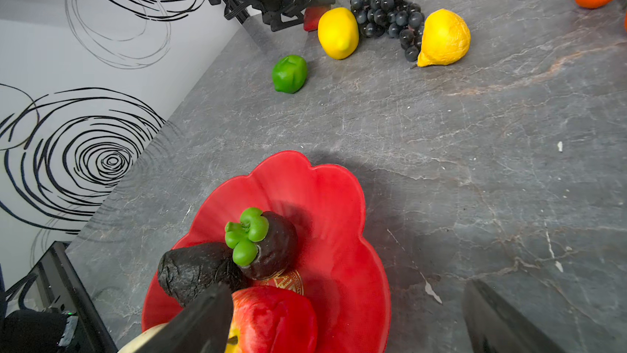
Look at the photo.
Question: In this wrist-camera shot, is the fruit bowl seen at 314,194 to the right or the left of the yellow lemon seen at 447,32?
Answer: left

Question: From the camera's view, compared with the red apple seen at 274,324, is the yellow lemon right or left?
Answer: right

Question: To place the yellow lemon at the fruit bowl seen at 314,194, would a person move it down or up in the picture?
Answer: down

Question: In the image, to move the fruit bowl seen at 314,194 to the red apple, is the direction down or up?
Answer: down

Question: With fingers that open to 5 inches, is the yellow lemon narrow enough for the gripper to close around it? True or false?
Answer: true

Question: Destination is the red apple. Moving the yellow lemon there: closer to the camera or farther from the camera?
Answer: closer

